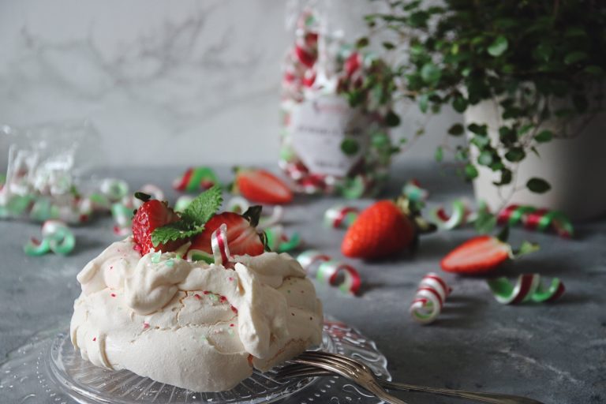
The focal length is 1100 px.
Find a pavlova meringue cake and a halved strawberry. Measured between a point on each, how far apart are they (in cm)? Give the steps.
Pavlova meringue cake: pixel (193, 310), depth ≈ 47.5 cm
Halved strawberry: pixel (235, 233), depth ≈ 50.2 cm
Gap across the image ≈ 3.6 cm
Depth gap = 50.2 - 47.5 = 2.7 cm
Straight-line distance = sqrt(gap across the image^2 + depth gap^2) = sqrt(3.6^2 + 2.7^2) = 4.5 cm
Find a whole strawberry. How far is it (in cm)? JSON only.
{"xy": [379, 232], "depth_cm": 64.9}
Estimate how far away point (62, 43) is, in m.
0.818
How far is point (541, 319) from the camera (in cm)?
57.3
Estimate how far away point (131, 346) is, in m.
0.473
